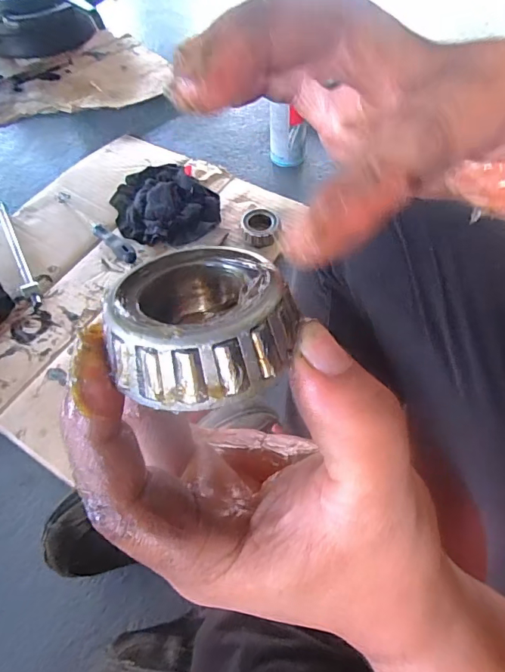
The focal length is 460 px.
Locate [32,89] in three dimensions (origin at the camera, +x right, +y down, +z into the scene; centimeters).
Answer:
(-49.4, -55.5, 103.8)

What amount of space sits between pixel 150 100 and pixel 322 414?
1.00 metres

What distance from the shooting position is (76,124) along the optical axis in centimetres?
94.4

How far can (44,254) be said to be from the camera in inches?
29.82

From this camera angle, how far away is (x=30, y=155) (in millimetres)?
930

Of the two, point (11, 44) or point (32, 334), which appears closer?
point (32, 334)

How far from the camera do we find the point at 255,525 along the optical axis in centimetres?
13.5

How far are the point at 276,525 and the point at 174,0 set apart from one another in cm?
157.5

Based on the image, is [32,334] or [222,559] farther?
[32,334]

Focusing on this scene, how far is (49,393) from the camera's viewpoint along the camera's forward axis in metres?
0.63

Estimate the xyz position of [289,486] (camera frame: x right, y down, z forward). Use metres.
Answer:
(0.011, 0.045, 0.137)

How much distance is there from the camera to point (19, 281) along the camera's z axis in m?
0.72

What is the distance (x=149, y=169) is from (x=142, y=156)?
0.175 ft

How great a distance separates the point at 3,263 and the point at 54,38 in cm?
65.3

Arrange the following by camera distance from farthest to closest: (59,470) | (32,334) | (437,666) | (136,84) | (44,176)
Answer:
(136,84), (44,176), (32,334), (59,470), (437,666)

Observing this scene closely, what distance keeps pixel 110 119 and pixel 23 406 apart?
62.1 centimetres

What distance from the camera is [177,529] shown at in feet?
0.41

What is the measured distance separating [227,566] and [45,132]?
1047mm

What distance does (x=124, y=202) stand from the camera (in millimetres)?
812

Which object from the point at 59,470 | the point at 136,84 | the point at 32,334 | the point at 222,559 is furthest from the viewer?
the point at 136,84

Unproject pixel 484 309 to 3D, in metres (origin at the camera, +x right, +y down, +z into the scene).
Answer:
(0.173, -0.019, 0.344)

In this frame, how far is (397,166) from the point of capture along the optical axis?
119 millimetres
